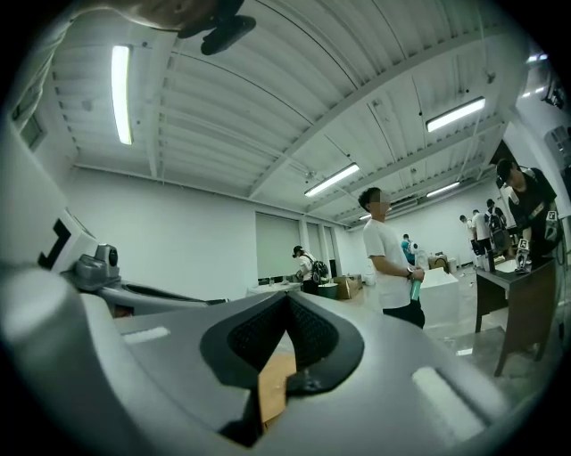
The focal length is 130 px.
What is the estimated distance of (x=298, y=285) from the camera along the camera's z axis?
97.72 inches

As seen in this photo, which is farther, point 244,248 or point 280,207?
point 280,207

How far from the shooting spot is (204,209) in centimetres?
222.4

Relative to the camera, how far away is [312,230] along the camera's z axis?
426.9 centimetres

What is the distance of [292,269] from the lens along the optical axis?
3276 mm

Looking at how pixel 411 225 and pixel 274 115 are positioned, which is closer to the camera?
pixel 274 115

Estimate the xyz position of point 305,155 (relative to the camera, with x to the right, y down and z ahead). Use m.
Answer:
(0.262, -1.093, 1.938)

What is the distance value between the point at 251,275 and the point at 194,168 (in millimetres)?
2157

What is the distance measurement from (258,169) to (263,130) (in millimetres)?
776

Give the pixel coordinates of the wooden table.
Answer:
(272, 386)

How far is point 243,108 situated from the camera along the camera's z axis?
1145 mm

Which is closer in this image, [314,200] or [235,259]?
[235,259]

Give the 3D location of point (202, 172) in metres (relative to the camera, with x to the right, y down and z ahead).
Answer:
(-1.483, -0.923, 2.005)

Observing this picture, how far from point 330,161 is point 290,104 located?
3.892 ft

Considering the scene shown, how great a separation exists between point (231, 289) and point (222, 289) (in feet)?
0.514

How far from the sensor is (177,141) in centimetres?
131.7

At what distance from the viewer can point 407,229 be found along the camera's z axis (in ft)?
11.845

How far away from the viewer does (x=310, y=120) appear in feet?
4.514
